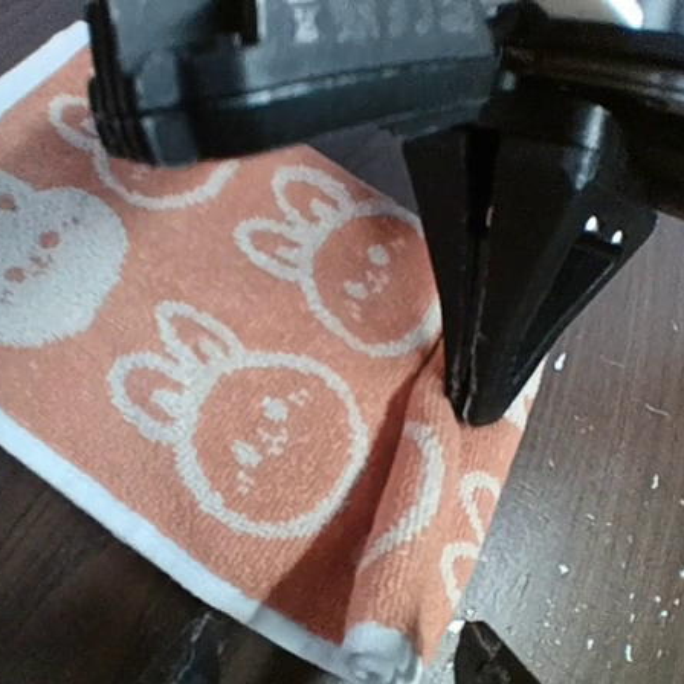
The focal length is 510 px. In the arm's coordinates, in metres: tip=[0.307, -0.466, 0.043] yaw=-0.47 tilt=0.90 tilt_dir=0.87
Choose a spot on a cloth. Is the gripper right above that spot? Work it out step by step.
Cloth: at (202, 347)
Going straight down, the gripper lands at: (338, 648)
Gap right in the picture ≈ -0.032 m
Gap up in the picture ≈ 0.070 m
Picture right, in the arm's axes = (cos(yaw), sin(yaw)) = (cos(-0.47), sin(-0.47)) = (0.892, -0.453)
Picture up, in the arm's axes = (-sin(yaw), cos(yaw)) = (0.453, 0.892)
Move = gap right * picture right + gap up * picture up = -0.032 * (0.892, -0.453) + 0.070 * (0.453, 0.892) = (0.003, 0.077) m
New position = tip + move = (0.307, -0.466) + (0.003, 0.077) = (0.310, -0.389) m
Distance to move = sqrt(0.003^2 + 0.077^2) = 0.077 m
Lined up (within 0.02 m)? 0.077 >= 0.02, so no
